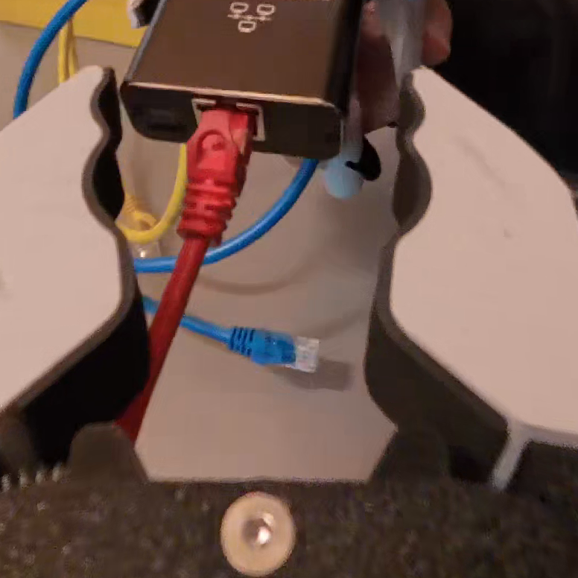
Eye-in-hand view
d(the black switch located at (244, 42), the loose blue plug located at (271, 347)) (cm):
17.6
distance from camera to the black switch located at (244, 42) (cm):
13.0
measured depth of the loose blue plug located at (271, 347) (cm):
28.8
